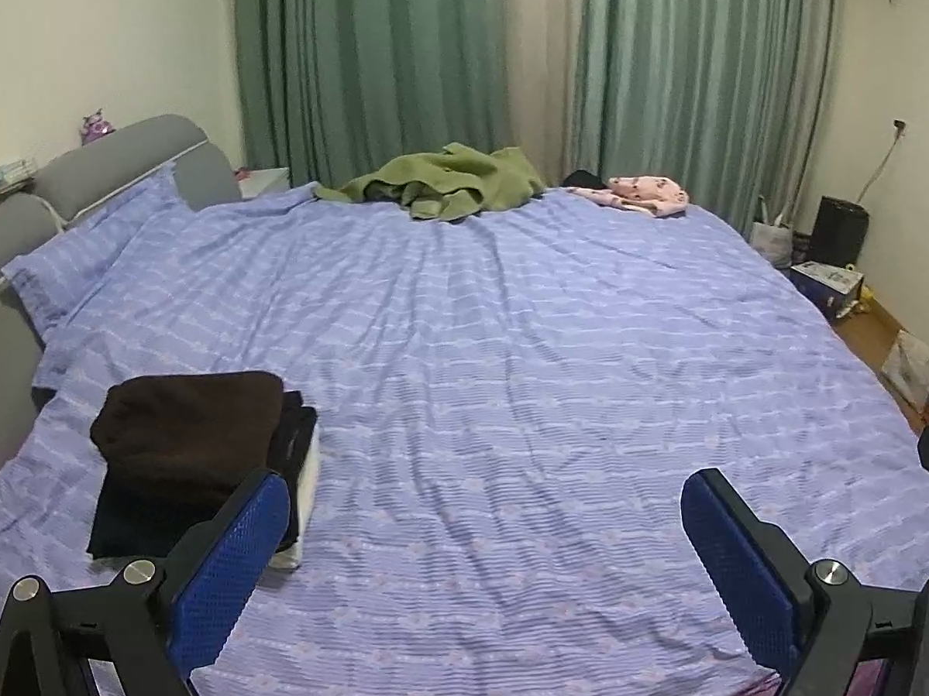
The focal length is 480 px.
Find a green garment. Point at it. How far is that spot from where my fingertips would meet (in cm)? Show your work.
Where the fingertips would meet: pixel (484, 460), depth ≈ 13.1 cm
Green garment: pixel (453, 183), depth ≈ 145.4 cm
Ahead = object depth - fingertip depth = 145.4 - 13.1 = 132.3 cm
Right of the fingertips ≈ -10.1 cm
Down from the fingertips ≈ -51.9 cm
Total distance = √(ahead² + right² + down²) = √(132.3² + (-10.1)² + (-51.9)²) = 142.5 cm
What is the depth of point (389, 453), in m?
0.670
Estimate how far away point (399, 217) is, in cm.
141.7
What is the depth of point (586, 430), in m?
0.708
